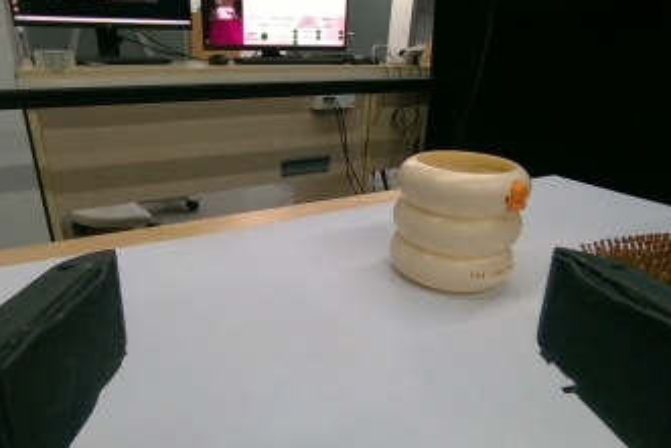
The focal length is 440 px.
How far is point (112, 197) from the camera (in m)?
1.456
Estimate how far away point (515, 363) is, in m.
0.279
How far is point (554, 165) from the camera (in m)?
1.473
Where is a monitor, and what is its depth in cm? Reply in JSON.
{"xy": [270, 25], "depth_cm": 176.1}
